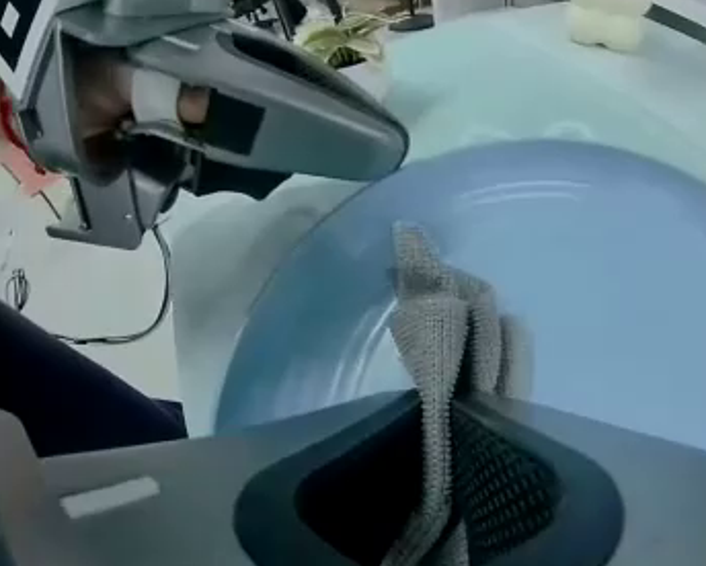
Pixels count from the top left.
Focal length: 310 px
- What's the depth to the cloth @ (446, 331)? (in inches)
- Around 4.2 in
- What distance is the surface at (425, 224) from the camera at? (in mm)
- Around 145 mm
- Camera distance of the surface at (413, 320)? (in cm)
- Around 11.2 cm
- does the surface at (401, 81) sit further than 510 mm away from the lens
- Nope
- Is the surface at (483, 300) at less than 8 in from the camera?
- Yep
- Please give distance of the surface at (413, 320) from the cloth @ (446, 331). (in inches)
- Around 0.5 in
